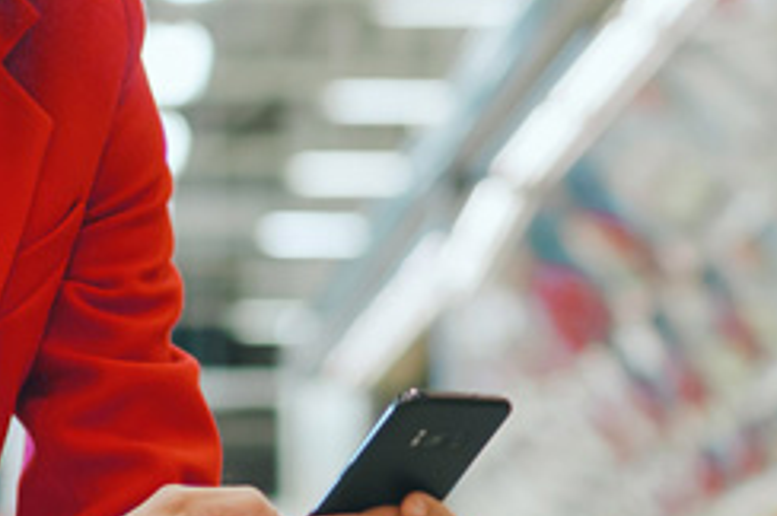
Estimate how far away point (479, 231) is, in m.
6.219
